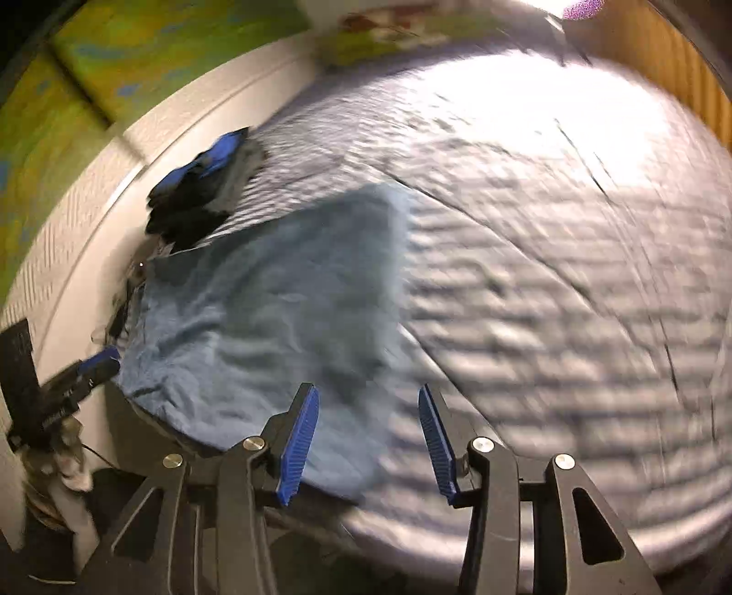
[request] Seen from the camera, which is farther off, pixel (335, 395) or pixel (217, 349)?
[reply] pixel (217, 349)
[request] At what distance from the camera does the pants at (265, 321) appear? (Unit: centimeters)
[reply] approximately 23.6 cm
[request] Is the distance from the camera to pixel (501, 190) smaller than the distance from the camera to pixel (470, 500)?
[reply] no
[request] For this image, determine the depth of pixel (230, 239). (Unit: centimeters)
[reply] approximately 31.3 cm
[request] Can you measure pixel (501, 190) to pixel (470, 500)? (Unit: centimeters)
[reply] approximately 24.4 cm
[request] Depth reading at pixel (347, 335)? (Unit: centimeters)
[reply] approximately 19.3 cm
